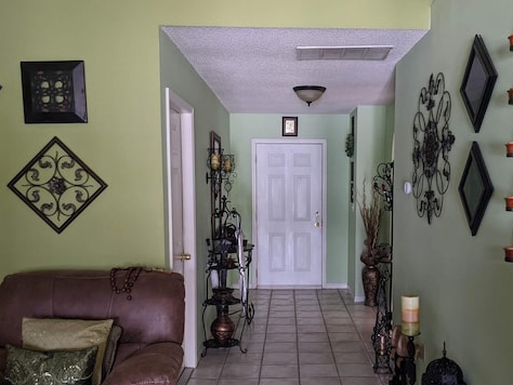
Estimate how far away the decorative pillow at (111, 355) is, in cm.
241.4
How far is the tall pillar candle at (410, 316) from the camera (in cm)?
287.5
